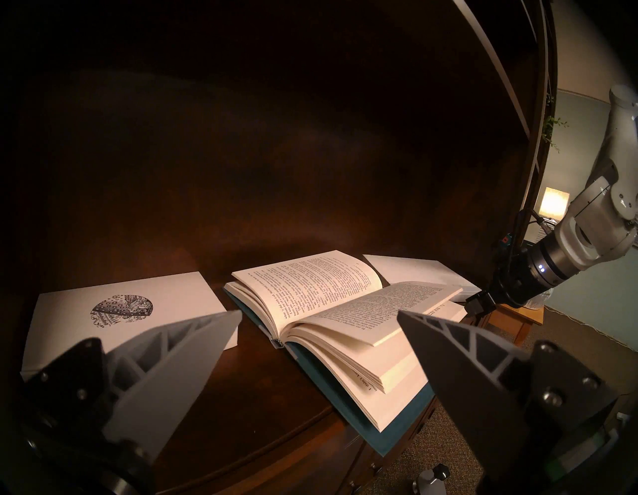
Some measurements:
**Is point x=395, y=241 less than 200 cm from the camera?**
Yep

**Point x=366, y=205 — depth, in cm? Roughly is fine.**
61 cm

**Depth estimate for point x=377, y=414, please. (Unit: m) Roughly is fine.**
0.21 m

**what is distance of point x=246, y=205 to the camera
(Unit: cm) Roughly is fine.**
40 cm

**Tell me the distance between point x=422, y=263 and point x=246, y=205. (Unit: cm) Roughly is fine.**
49 cm

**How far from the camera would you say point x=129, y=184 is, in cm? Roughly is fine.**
28 cm

